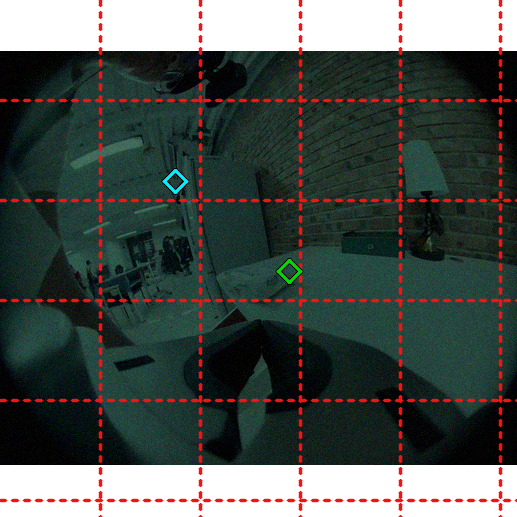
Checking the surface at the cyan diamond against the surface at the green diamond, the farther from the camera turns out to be the surface at the cyan diamond.
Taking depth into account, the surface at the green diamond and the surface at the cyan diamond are 413.3 cm apart.
